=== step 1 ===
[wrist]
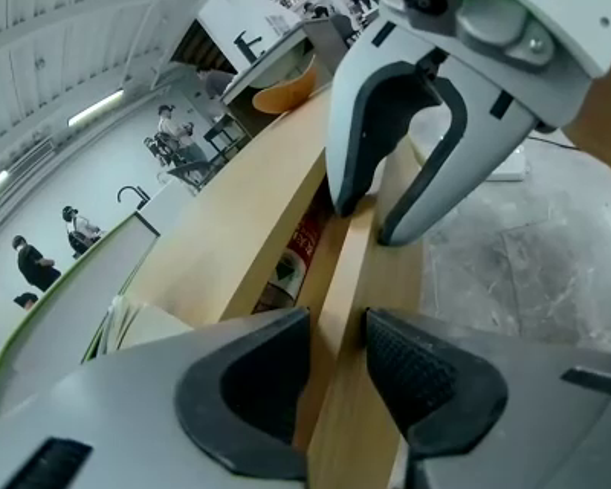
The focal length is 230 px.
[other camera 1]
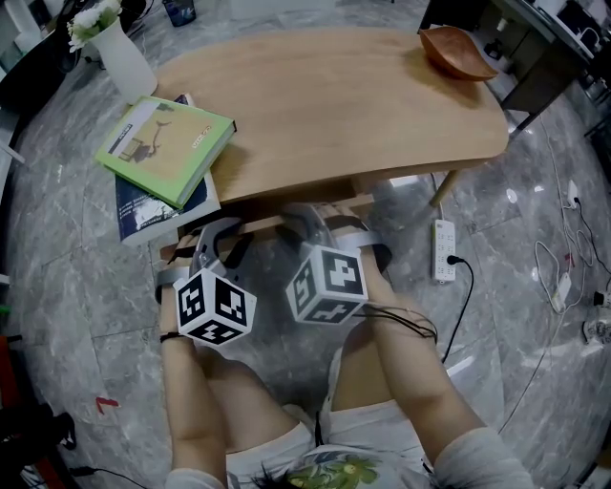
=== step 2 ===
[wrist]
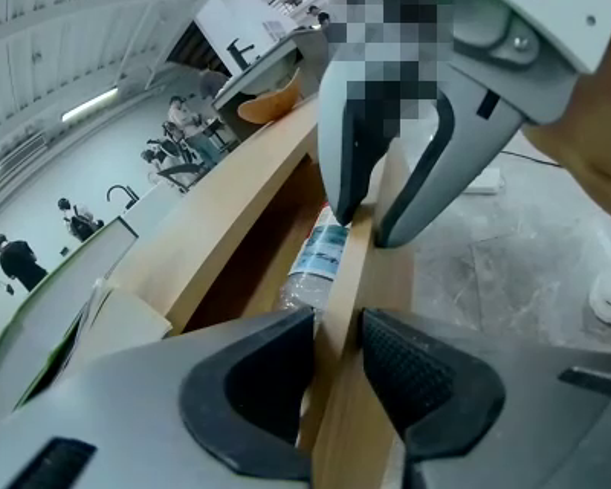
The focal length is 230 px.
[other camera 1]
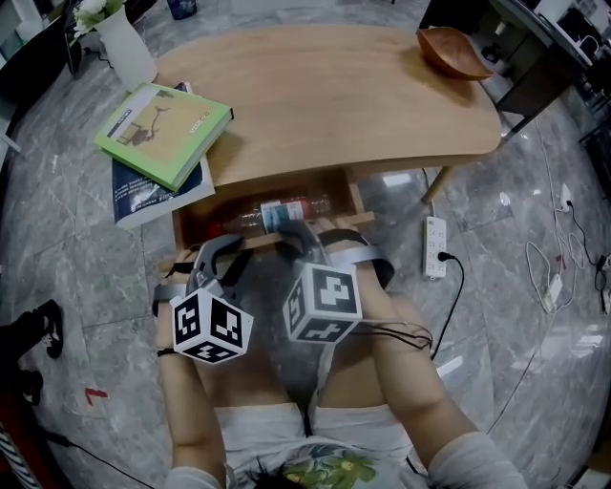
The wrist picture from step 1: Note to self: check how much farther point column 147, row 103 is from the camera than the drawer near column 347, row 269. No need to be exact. 3.69m.
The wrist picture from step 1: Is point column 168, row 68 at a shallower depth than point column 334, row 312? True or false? False.
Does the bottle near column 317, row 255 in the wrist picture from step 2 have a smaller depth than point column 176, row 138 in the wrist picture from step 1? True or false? True.
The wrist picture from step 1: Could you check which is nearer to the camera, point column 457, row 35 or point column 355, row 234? Point column 457, row 35.
